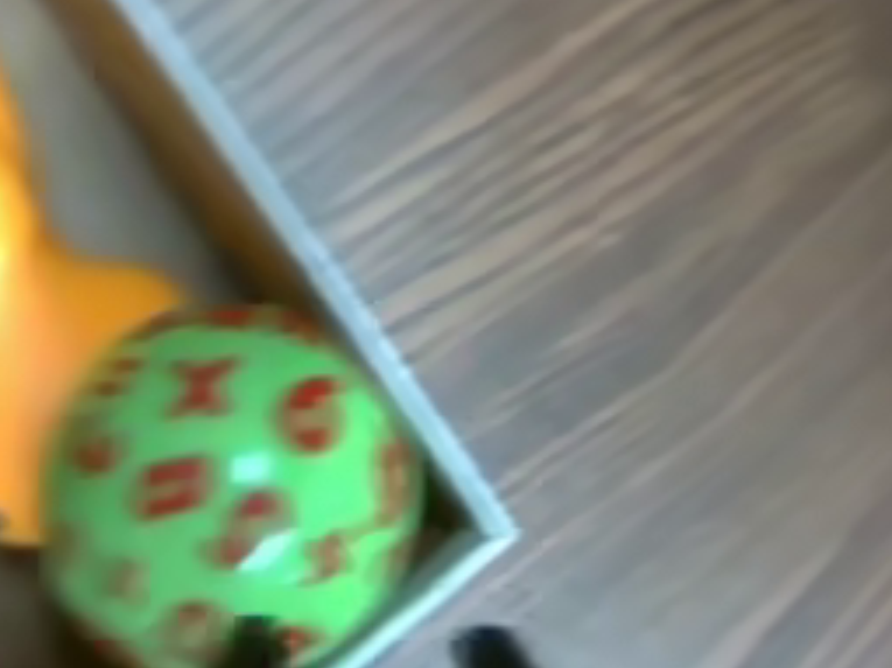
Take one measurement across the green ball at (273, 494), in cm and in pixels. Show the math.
True size ≈ 6.6 cm
Endpoints: (43, 494), (421, 494)
Size in pixels = 421 − 43 = 378 px
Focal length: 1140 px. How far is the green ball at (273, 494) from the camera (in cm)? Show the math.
Depth = focal length × true size ÷ size in pixels = 1140 × 6.6 ÷ 378 = 19.9 cm
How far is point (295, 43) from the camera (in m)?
0.301
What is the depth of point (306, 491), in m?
0.188
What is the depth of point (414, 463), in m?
0.204
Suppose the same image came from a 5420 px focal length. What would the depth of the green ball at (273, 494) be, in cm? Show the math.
Depth = focal length × true size ÷ size in pixels = 5420 × 6.6 ÷ 378 = 94.6 cm
